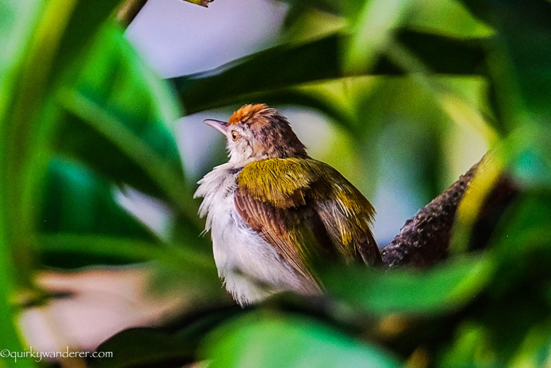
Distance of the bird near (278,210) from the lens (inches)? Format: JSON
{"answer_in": 7.8}
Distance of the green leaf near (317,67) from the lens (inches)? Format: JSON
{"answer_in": 8.4}
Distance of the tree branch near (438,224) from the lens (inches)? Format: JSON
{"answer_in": 7.8}
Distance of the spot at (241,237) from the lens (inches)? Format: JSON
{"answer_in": 7.8}
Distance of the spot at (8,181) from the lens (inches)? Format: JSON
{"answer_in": 5.3}
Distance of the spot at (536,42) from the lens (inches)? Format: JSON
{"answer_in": 6.7}
